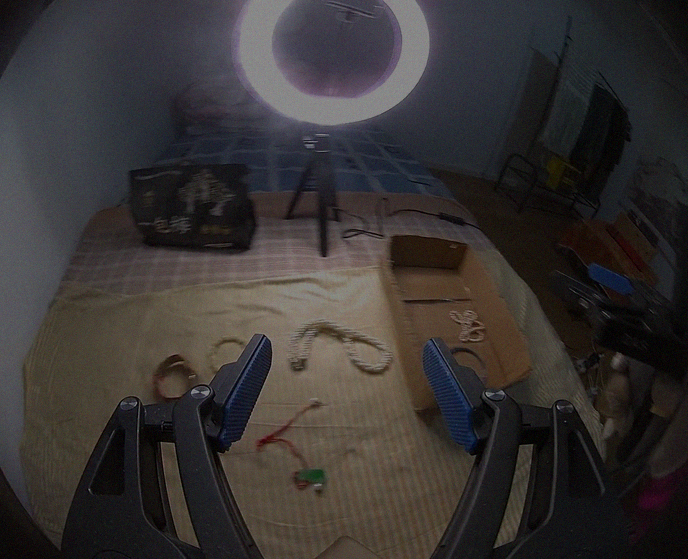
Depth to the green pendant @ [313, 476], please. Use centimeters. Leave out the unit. 21.4
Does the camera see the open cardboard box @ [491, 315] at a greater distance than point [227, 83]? no
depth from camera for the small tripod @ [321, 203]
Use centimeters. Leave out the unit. 43.3
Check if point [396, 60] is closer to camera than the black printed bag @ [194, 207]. yes
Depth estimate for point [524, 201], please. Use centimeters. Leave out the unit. 154.9
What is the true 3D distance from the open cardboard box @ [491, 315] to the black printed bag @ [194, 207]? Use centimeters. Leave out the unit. 51.2
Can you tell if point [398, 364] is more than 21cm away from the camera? yes
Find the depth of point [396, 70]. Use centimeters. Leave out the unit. 30.2
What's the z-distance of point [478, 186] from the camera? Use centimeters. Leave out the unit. 184.2
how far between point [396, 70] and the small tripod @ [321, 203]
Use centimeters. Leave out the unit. 25.0
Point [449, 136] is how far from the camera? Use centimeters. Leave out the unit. 171.5
